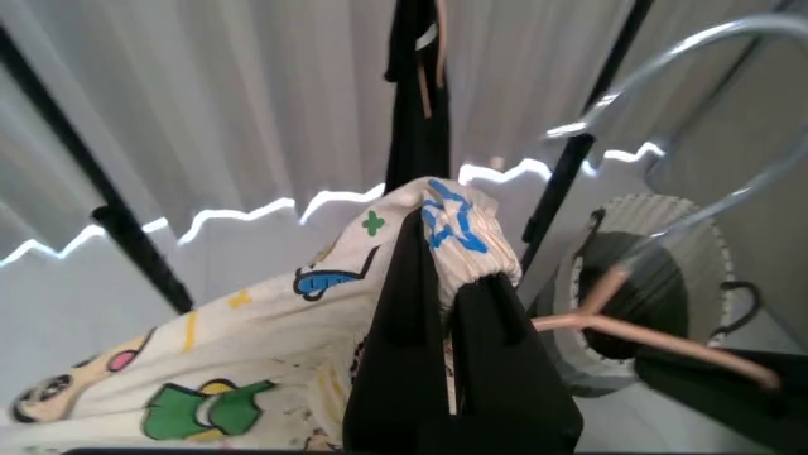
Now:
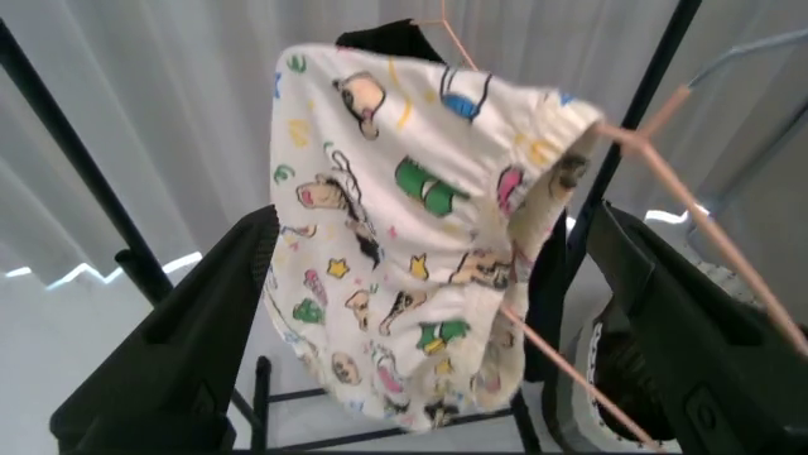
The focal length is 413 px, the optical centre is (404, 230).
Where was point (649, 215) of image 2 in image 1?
[607, 154]
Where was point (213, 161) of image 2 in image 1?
[172, 117]
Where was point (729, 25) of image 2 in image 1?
out of view
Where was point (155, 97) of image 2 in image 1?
[100, 46]
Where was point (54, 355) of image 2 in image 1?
[14, 336]
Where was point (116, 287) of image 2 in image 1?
[74, 260]
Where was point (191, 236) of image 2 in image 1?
[153, 202]
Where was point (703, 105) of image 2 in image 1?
[662, 47]
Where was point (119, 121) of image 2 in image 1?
[59, 75]
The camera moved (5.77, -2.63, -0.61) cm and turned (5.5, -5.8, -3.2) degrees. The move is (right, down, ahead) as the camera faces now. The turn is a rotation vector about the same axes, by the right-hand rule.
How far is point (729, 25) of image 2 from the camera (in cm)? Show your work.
Match in image 1: out of view, so can't triangulate
Depth: about 118.5 cm
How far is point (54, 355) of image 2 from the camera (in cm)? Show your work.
Match in image 1: (14, 336)
Lens distortion: too large to triangulate
Depth: about 123.5 cm
